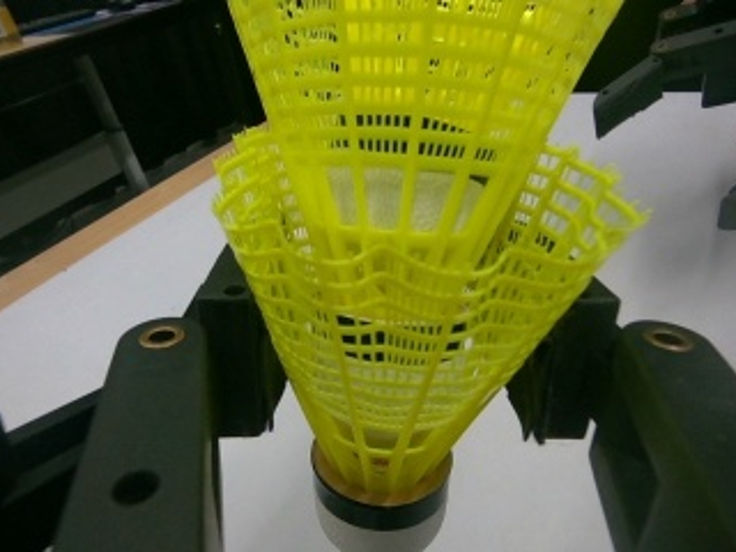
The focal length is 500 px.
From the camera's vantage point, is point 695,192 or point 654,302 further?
point 695,192

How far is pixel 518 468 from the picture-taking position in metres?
0.193

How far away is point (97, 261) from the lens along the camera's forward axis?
1.245 ft

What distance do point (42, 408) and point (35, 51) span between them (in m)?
1.069

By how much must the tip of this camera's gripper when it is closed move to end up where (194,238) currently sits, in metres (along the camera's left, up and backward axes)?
(0.141, 0.032, -0.273)

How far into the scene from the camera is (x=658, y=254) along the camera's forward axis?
0.284 meters

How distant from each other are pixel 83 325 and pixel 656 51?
1.193 feet

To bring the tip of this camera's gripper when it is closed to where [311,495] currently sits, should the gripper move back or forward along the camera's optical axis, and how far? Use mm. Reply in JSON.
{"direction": "forward", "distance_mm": 84}

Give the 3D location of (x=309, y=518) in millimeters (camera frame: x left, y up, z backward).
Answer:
(22, -92, -188)

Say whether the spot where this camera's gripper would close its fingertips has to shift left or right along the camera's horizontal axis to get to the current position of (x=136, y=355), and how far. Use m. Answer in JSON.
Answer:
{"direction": "left", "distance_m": 0.039}

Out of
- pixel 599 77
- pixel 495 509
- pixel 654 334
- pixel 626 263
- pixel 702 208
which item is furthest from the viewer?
pixel 599 77

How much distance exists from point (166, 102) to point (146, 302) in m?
2.178

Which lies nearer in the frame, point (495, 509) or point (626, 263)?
point (495, 509)

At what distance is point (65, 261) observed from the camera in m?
0.423

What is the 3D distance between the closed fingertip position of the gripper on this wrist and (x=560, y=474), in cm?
12.4

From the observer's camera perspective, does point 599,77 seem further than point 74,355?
Yes

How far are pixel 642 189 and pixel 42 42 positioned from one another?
4.095 ft

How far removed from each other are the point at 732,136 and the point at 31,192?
1791 mm

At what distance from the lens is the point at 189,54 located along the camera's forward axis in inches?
87.37

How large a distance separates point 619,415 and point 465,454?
0.431ft

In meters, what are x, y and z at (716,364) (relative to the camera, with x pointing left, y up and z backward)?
(-0.050, -0.013, -0.073)

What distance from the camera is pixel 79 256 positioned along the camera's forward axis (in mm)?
423

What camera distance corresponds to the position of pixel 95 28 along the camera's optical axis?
1.103m

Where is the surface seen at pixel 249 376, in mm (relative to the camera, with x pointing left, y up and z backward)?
(21, -17, -86)

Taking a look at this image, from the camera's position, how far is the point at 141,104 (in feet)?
6.804

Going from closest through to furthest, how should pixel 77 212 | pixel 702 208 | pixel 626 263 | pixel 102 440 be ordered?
pixel 102 440 < pixel 626 263 < pixel 702 208 < pixel 77 212

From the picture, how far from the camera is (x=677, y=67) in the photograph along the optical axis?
257 mm
